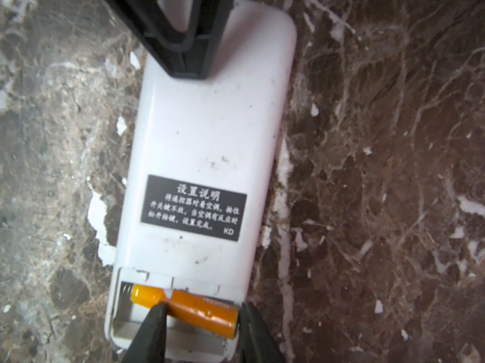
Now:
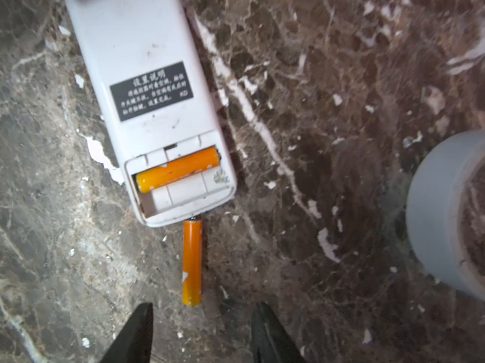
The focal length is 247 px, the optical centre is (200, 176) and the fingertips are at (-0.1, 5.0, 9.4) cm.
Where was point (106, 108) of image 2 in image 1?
[132, 197]
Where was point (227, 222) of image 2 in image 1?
out of view
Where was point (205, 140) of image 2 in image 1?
[225, 292]
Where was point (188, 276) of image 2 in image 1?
out of view
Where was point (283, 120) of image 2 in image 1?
[313, 296]
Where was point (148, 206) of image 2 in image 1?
[122, 316]
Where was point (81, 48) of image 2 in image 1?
[141, 97]
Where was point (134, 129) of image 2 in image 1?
[152, 239]
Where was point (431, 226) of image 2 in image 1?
out of view
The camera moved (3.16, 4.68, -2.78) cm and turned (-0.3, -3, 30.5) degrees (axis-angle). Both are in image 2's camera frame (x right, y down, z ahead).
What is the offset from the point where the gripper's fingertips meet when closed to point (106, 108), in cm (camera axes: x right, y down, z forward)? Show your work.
Match in image 1: (132, 197)
Lens distortion: small
With the camera's turn undone = (132, 197) rotated by (0.3, 3, -30.5) degrees = (165, 223)
Parallax in y = 223 - 108 = 115 px
Pixels from centre = 223 - 176 = 47 px
Depth = (focal length * move down - pixels from centre * move ahead) / parallax = (247 * 4.68 - 47 * (-2.78)) / 115 = (1155.96 - (-130.66)) / 115 = 1286.62 / 115 = 11.2 cm
Right of the camera: about -4.3 cm
Down from the camera: about -2.9 cm
From the fingertips = (right, down, depth) - fingertips = (-4.3, -2.9, 11.2) - (-0.1, 5.0, 9.4) = (-4.2, -7.9, 1.8) cm
Between the fingers? no
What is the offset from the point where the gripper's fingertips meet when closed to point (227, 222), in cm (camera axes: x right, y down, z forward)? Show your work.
Match in image 1: out of view, so can't triangulate
Depth by eye: about 14.1 cm
Right of the camera = (x - centre x) * depth / focal length = (227 - 200) * 14.1 / 247 = 1.5 cm
Down from the camera = (y - centre y) * depth / focal length = (222 - 176) * 14.1 / 247 = 2.6 cm
From the fingertips = (right, down, depth) - fingertips = (1.5, 2.6, 14.1) - (-0.1, 5.0, 9.4) = (1.6, -2.4, 4.7) cm
Between the fingers? no
